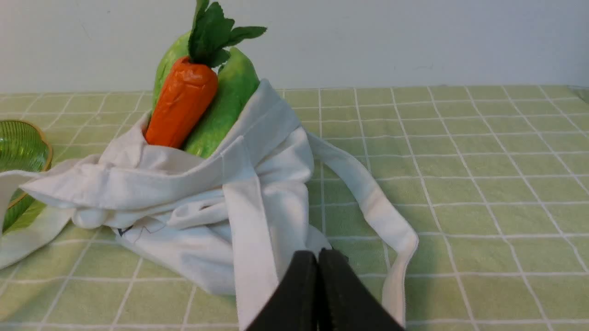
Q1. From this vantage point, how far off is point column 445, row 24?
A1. 51.2 cm

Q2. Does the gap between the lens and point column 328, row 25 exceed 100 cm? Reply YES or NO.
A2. NO

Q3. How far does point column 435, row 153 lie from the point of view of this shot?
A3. 44.3 cm

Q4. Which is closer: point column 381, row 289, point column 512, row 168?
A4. point column 381, row 289

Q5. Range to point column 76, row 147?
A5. 46.7 cm

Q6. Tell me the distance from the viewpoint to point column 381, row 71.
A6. 55.5 cm

